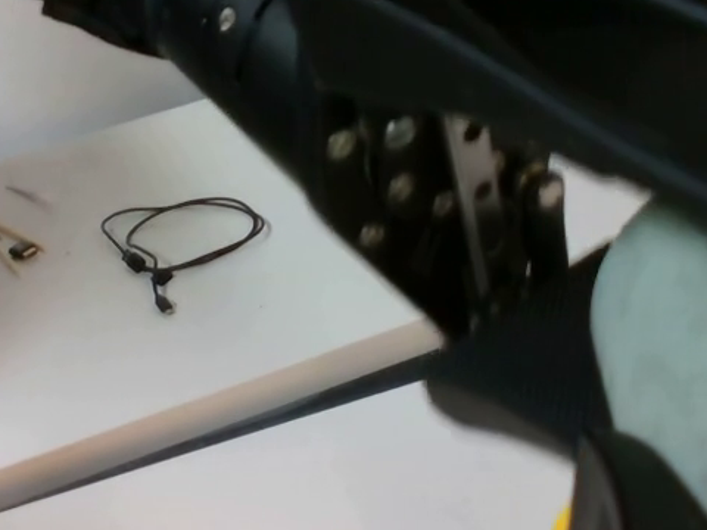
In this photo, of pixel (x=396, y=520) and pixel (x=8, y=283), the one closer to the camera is pixel (x=396, y=520).
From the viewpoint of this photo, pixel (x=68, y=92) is 1.103 m away.
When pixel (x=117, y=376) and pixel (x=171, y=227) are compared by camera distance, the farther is pixel (x=171, y=227).
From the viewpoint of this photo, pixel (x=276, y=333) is 0.670 m away.
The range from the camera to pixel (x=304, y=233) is 0.782 m.
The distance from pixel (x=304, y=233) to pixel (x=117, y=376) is 0.211 m.
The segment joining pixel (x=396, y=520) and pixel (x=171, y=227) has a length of 0.437 m.
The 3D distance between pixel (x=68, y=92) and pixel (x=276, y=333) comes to 0.590 m.
